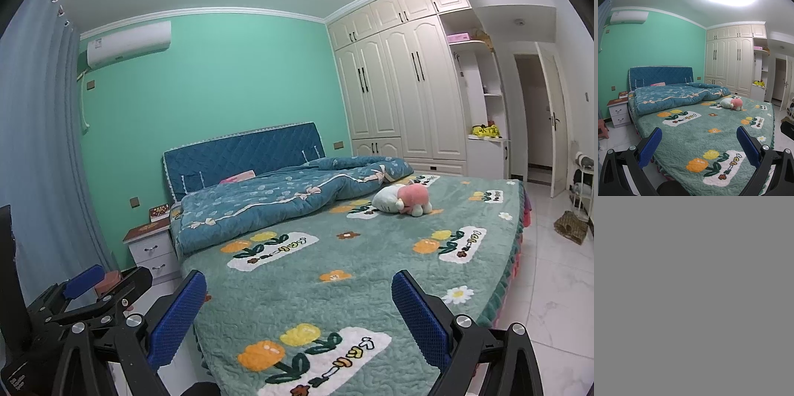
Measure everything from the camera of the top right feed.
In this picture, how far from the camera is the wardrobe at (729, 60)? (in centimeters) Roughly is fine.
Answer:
It's 242 cm away.
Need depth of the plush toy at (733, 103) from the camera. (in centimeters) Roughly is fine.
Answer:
Around 97 cm.
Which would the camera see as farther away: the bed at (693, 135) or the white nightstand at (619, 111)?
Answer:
It would be the white nightstand.
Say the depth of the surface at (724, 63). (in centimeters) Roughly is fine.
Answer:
Its depth is about 256 cm.
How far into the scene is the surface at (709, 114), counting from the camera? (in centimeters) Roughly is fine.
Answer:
The depth is 88 cm.
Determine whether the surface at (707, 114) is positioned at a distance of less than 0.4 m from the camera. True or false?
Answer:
False
